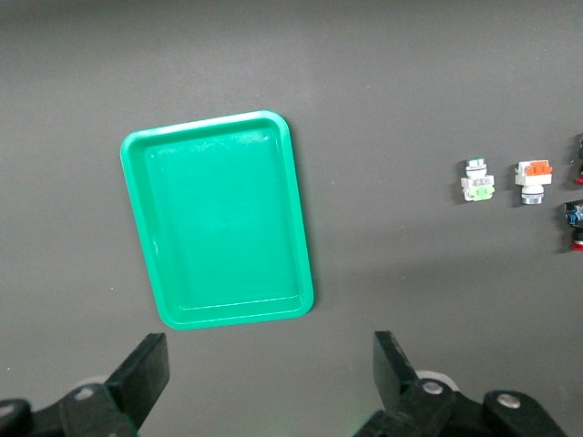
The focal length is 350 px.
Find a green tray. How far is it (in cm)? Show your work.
Position in the image: (213, 184)
Opposite edges: (201, 121), (234, 323)
Size in the image = sqrt((234 - 201)^2 + (323 - 121)^2) = 205 px
True size ≈ 33.0 cm
Depth = focal length * true size / size in the image = 350 * 33.0 / 205 = 56.3 cm
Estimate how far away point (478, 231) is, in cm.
56.3
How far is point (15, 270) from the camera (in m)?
0.624
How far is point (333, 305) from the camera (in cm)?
60.4
